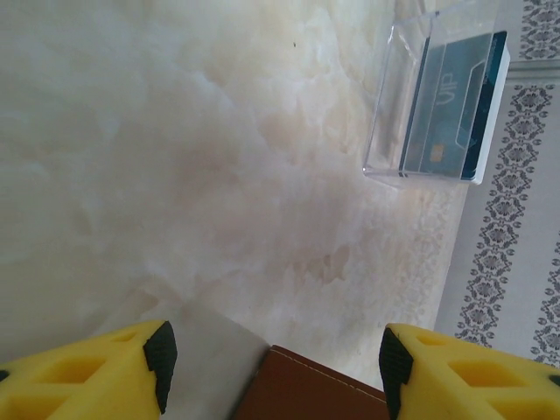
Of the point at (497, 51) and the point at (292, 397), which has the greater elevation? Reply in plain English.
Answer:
The one that's higher is the point at (497, 51).
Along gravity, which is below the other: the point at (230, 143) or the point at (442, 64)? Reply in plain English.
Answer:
Of the point at (230, 143) and the point at (442, 64), the point at (230, 143) is lower.
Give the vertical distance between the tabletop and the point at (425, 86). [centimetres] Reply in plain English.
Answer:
The point at (425, 86) is 2.6 centimetres above the tabletop.
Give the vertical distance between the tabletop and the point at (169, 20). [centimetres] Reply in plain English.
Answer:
Measured up from the tabletop, the point at (169, 20) is at 0.0 centimetres.
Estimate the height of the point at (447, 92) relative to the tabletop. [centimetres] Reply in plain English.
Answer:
Relative to the tabletop, the height of the point at (447, 92) is 4.0 centimetres.
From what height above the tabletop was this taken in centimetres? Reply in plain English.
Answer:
The lens's height over the tabletop is 9.2 centimetres.
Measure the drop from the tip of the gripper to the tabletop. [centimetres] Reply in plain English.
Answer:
The tool tip's height over the tabletop is 4.6 centimetres.
